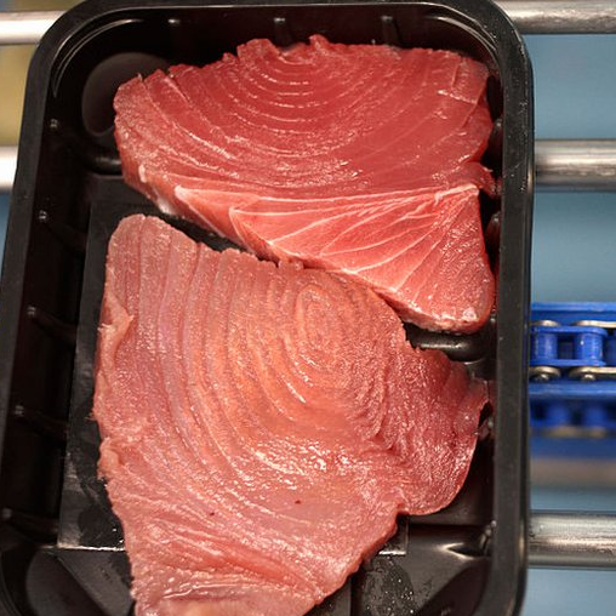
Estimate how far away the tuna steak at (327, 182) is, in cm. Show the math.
Edges: (123, 177), (493, 177)
Real span ≈ 13.2 cm
Apparent span = 493 - 123 = 370 px
Focal length ≈ 1480 px
Depth = focal length × real span / apparent span = 1480 × 13.2 / 370 = 52.8 cm
